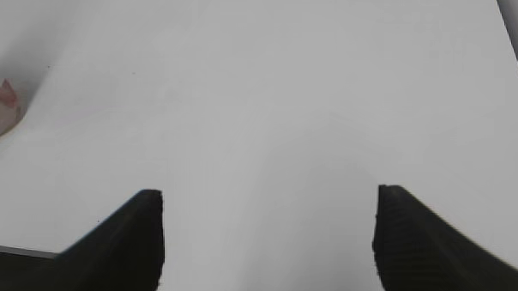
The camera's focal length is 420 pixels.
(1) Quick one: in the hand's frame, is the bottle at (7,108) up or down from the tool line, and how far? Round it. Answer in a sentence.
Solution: In the end effector's frame, the vertical correction needed to align with the bottle at (7,108) is 7 cm down.
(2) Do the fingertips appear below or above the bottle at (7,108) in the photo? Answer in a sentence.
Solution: The fingertips appear below the bottle at (7,108) in the photo.
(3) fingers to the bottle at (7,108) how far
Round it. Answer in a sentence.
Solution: The bottle at (7,108) is located 38 cm from the end effector's fingertips.
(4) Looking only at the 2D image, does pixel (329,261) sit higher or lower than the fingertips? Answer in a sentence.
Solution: In the 2D image, pixel (329,261) appears lower than the fingertips.
